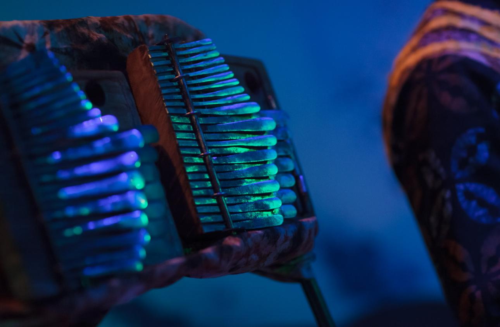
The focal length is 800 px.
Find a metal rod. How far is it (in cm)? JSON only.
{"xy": [198, 132], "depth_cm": 50.8}
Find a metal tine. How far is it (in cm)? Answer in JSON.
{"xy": [97, 147], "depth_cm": 44.2}
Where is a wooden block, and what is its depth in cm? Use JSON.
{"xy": [165, 141], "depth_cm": 50.2}
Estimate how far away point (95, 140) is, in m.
0.446
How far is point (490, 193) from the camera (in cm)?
61.2
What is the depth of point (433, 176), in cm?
63.6
